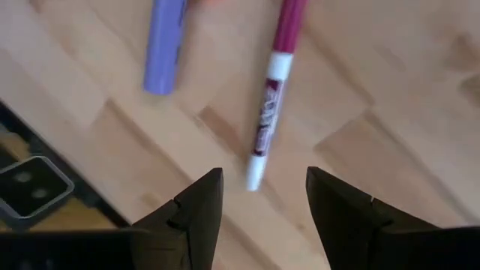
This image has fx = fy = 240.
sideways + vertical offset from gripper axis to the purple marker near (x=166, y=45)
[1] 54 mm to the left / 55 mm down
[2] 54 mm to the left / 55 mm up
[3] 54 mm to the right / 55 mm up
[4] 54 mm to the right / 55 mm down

2

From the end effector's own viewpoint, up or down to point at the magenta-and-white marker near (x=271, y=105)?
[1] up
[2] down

1

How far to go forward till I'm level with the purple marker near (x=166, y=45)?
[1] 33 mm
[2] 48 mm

2

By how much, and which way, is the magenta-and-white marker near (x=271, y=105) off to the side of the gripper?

5 mm to the right

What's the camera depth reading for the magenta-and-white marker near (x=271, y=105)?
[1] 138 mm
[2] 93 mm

1

